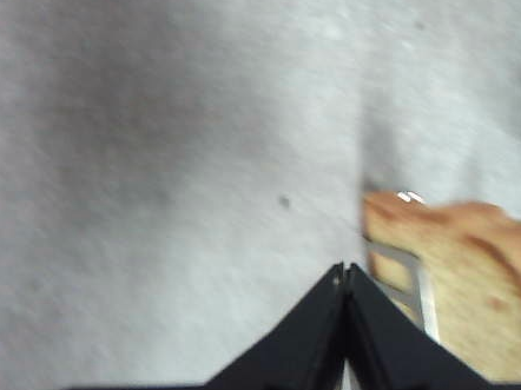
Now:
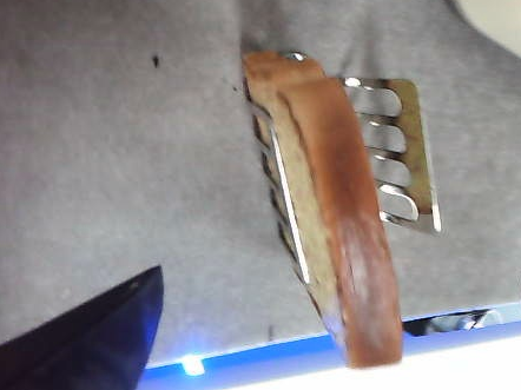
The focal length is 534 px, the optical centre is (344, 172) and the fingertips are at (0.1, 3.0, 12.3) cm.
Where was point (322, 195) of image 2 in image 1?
out of view
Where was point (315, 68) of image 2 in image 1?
[496, 213]
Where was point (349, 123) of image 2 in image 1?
out of view
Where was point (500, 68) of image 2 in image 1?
out of view
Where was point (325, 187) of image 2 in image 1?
out of view
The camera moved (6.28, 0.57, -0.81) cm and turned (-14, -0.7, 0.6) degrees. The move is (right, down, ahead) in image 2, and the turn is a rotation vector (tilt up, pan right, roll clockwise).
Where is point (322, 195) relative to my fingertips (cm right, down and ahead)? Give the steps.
Same point in image 1: out of view, so can't triangulate
Depth ≈ 15.3 cm
Right of the camera = (x - centre x) * depth / focal length = (322 - 344) * 15.3 / 534 = -0.6 cm
Down from the camera = (y - centre y) * depth / focal length = (195 - 172) * 15.3 / 534 = 0.7 cm
From the fingertips = (right, down, depth) - fingertips = (-0.6, 0.7, 15.3) - (0.1, 3.0, 12.3) = (-0.7, -2.3, 3.0) cm
Is that point where the fingertips would close? no
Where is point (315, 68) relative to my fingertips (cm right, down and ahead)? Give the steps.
Same point in image 1: (496, 213)
Lens distortion: small
Corrected for the turn = (496, 213) rotated by (14, 0.7, -0.6) degrees = (505, 80)
Shift in x = 505 - 315 = 190 px
Pixels from centre = 505 - 344 = 161 px
Depth = (focal length * move right - pixels from centre * move ahead) / shift = (534 * 6.28 - 161 * (-0.81)) / 190 = (3353.52 - (-130.41)) / 190 = 3483.93 / 190 = 18.3 cm
Right of the camera = (x - centre x) * depth / focal length = (315 - 344) * 18.3 / 534 = -1.0 cm
Down from the camera = (y - centre y) * depth / focal length = (68 - 172) * 18.3 / 534 = -3.6 cm
From the fingertips = (right, down, depth) - fingertips = (-1.0, -3.6, 18.3) - (0.1, 3.0, 12.3) = (-1.1, -6.6, 6.0) cm
Is that point where the fingertips would close? no
